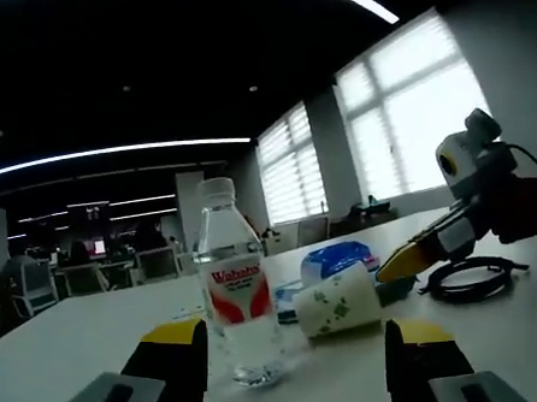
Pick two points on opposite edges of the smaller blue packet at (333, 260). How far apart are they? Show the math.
Real size ≈ 15.6 cm
Edge pixels: (300, 270), (370, 251)
Size in the image = sqrt((370 - 300)^2 + (270 - 251)^2) = 73 px
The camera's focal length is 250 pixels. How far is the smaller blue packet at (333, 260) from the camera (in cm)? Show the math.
Depth = focal length * real size / size in the image = 250 * 15.6 / 73 = 53.4 cm
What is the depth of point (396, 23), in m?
2.520
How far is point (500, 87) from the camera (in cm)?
172.0
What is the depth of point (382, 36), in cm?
275.1
